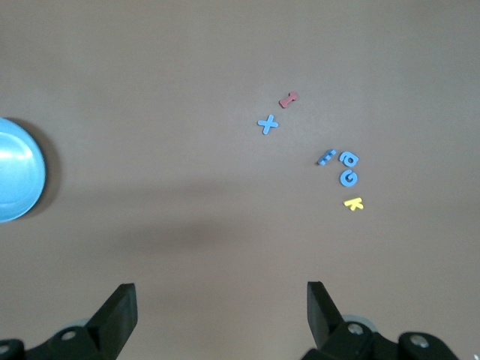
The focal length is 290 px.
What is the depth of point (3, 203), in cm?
55.7
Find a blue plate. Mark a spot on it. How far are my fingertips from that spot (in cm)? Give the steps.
Where the fingertips would meet: at (222, 286), depth ≈ 16.4 cm
Blue plate: at (22, 164), depth ≈ 55.0 cm
Ahead = object depth − fingertip depth = 55.0 − 16.4 = 38.6 cm
Right of the fingertips ≈ -40.8 cm
Down from the fingertips ≈ -9.1 cm
Straight-line distance = √(ahead² + right² + down²) = √(38.6² + (-40.8)² + (-9.1)²) = 56.9 cm
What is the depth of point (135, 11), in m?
0.529
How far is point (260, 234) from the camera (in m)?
0.576
